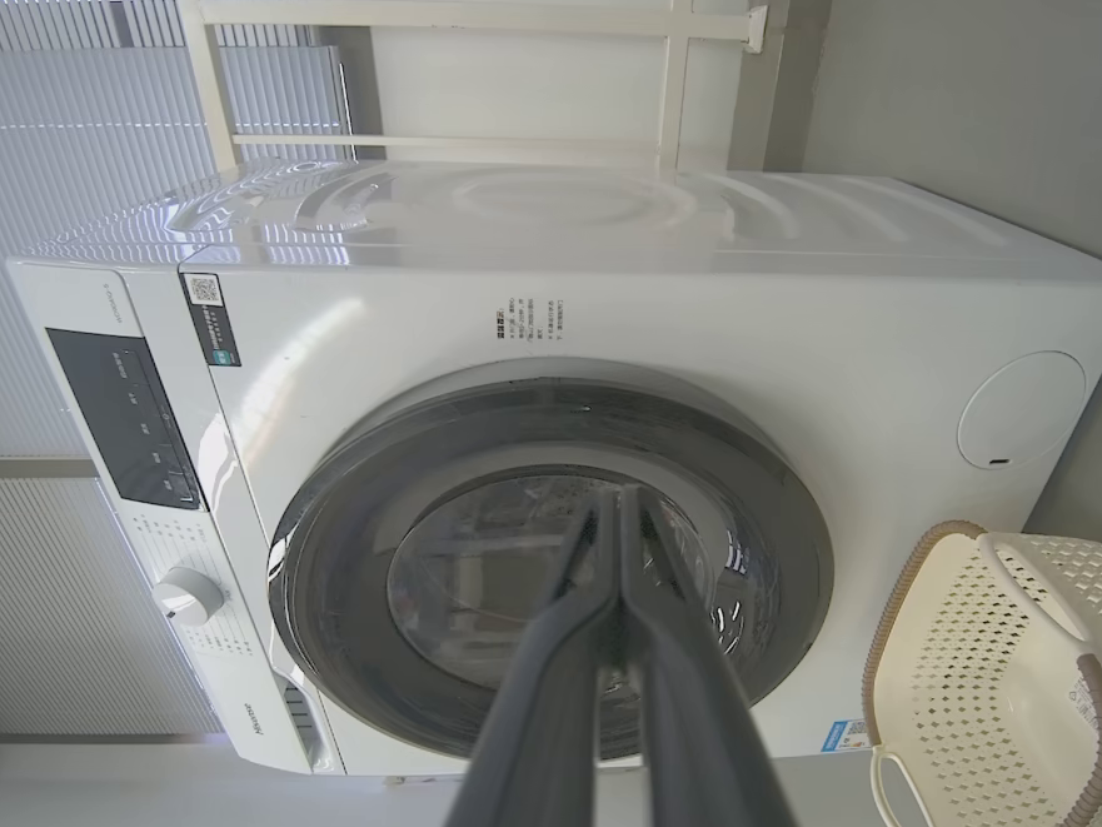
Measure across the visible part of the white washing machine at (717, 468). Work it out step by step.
Actual span ≈ 75.4 cm
Endpoints: (99, 468), (1051, 468)
Apparent span = 1051 - 99 = 952 px
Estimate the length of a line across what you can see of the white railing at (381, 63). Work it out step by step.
Actual span ≈ 76.0 cm
Endpoints: (192, 63), (686, 63)
Apparent span = 686 - 192 = 494 px
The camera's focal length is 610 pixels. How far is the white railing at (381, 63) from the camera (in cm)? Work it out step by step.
Distance = focal length * actual span / apparent span = 610 * 76.0 / 494 = 93.8 cm
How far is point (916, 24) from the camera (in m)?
0.712
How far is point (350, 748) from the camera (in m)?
0.620
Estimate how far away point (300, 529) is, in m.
0.429
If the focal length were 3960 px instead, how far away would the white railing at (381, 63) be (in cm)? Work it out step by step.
Distance = focal length * actual span / apparent span = 3960 * 76.0 / 494 = 609.2 cm
